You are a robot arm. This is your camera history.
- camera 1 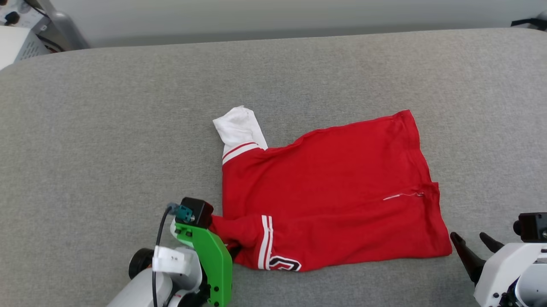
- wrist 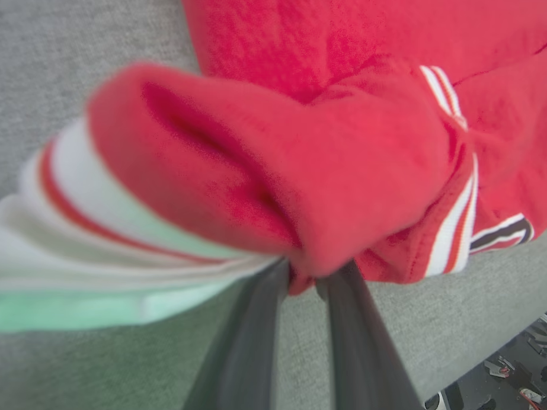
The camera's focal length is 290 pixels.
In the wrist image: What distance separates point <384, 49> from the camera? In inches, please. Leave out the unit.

4.2

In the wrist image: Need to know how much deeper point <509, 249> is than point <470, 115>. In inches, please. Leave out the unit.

1.2

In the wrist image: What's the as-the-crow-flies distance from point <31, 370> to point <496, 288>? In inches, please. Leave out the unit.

7.7

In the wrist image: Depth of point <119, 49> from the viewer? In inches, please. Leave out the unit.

3.3

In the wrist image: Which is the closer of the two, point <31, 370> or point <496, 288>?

point <31, 370>

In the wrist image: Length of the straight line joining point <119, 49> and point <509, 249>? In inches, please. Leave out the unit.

7.3

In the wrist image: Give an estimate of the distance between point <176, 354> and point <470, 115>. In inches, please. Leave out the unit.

5.5

